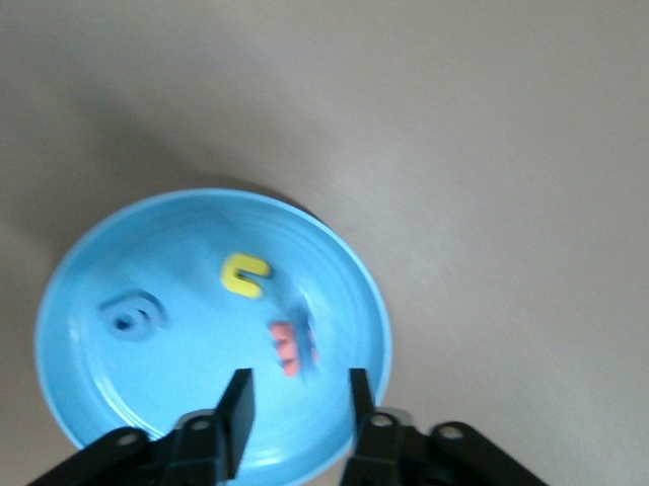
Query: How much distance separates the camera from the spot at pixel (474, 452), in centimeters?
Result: It's 9.9 centimeters away.
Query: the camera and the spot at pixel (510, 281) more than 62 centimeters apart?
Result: No.
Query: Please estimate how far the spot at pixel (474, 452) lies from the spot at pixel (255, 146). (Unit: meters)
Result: About 0.184 meters, straight-line.
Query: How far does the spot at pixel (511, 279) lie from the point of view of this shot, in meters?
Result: The camera is 0.262 meters from the spot at pixel (511, 279).
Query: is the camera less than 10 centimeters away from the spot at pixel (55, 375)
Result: No.
